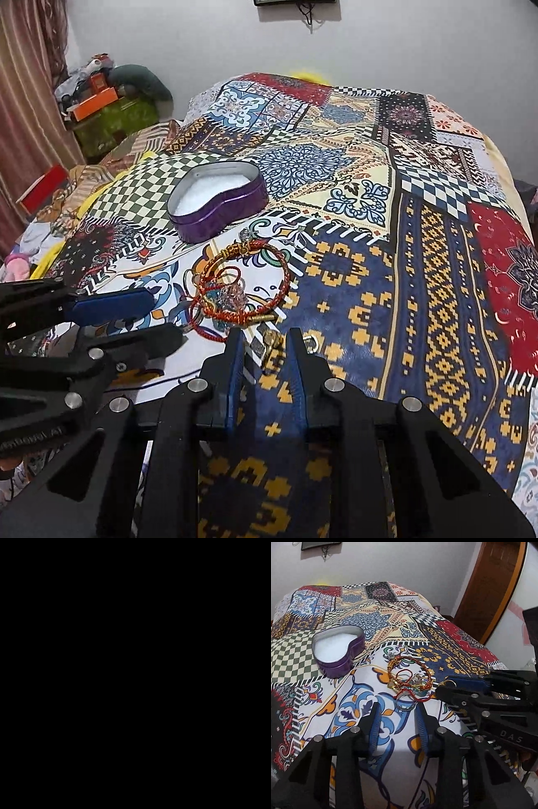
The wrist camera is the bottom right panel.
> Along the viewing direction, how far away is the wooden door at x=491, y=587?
113.4 centimeters
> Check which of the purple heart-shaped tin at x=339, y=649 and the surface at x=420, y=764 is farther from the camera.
the purple heart-shaped tin at x=339, y=649
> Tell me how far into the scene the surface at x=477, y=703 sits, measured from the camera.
8.0 centimeters
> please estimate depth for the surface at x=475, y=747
5.8 centimeters
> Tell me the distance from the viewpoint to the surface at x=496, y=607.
116.6 centimeters
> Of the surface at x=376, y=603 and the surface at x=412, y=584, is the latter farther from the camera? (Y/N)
Y
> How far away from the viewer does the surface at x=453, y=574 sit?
132.8 centimeters
